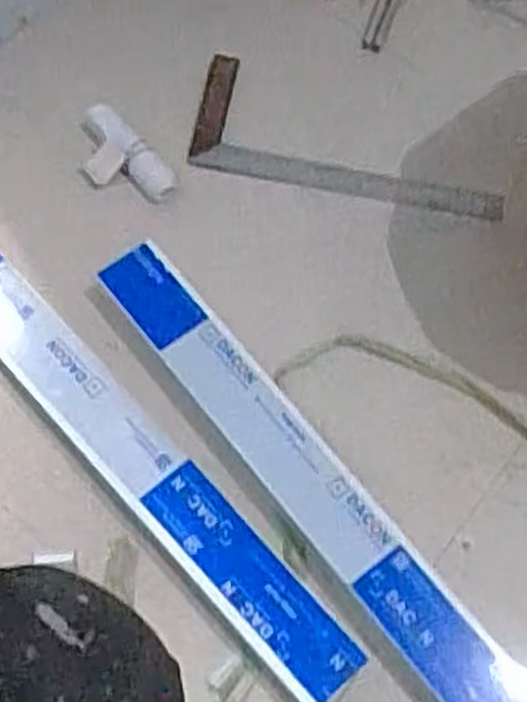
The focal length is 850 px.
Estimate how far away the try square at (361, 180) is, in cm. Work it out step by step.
Opposite edges: (196, 121), (503, 197)
True span ≈ 30.9 cm
Span in pixels = sqrt((503 - 196)^2 + (197 - 121)^2) = 316 px
Distance from the camera = focal length * true span / span in pixels = 850 * 30.9 / 316 = 83.1 cm
